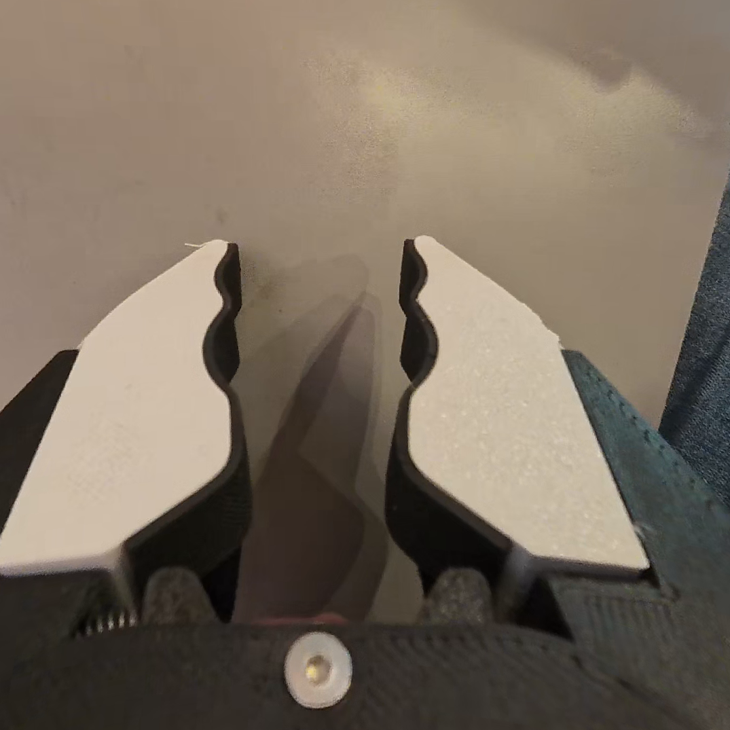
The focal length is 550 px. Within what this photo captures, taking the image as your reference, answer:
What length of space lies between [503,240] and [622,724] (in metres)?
0.137

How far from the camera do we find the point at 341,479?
149mm

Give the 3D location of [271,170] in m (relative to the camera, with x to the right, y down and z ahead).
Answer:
(-0.027, -0.055, 0.145)

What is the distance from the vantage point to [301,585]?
0.475ft

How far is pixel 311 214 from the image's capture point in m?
0.149

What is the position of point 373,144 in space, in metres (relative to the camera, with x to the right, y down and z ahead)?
(0.002, -0.067, 0.156)

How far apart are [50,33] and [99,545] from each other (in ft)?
0.441

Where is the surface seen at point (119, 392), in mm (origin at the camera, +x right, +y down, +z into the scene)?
(-38, 4, 82)

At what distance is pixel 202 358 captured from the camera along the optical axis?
8.8 cm

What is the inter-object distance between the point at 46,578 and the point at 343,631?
0.033 meters

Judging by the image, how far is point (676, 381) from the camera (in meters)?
0.242

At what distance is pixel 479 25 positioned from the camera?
0.170 m

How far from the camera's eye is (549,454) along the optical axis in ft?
0.256

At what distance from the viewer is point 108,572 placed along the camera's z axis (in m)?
0.063

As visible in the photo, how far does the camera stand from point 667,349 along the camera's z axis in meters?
0.187
